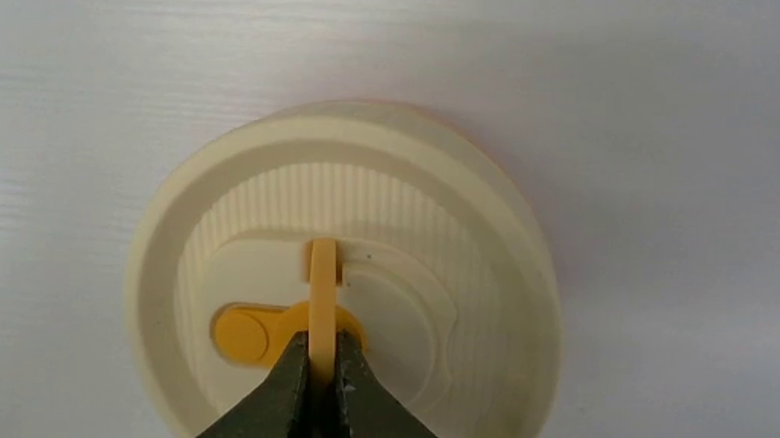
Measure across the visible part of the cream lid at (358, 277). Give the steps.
Actual span ~ 10.5 cm
Opposite edges: (129, 257), (558, 295)
Apparent span = sqrt((558 - 129)**2 + (295 - 257)**2) = 431 px
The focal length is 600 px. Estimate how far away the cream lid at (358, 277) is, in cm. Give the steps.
Depth = focal length * actual span / apparent span = 600 * 10.5 / 431 = 14.6 cm
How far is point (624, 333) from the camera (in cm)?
20.5
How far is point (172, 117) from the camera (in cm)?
20.8
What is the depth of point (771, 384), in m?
0.20
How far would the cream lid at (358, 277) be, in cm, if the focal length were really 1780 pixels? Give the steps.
Depth = focal length * actual span / apparent span = 1780 * 10.5 / 431 = 43.4 cm
